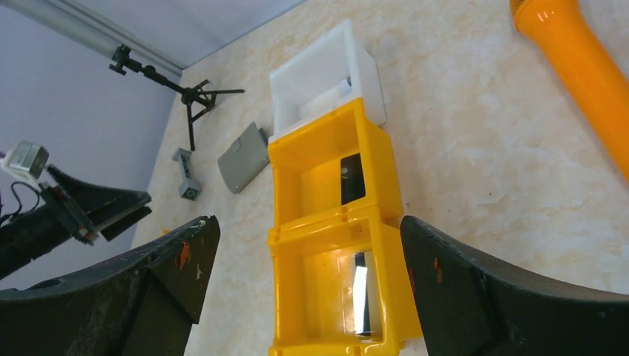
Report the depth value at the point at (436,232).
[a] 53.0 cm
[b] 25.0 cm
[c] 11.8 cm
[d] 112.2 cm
c
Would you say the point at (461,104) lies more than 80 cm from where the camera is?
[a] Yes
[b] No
b
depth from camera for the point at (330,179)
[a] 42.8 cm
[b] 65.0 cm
a
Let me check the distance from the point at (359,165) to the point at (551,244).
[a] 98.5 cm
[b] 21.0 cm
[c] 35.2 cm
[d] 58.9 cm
b
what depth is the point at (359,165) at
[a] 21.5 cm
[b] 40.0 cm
b
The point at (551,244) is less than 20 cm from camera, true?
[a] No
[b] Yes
a
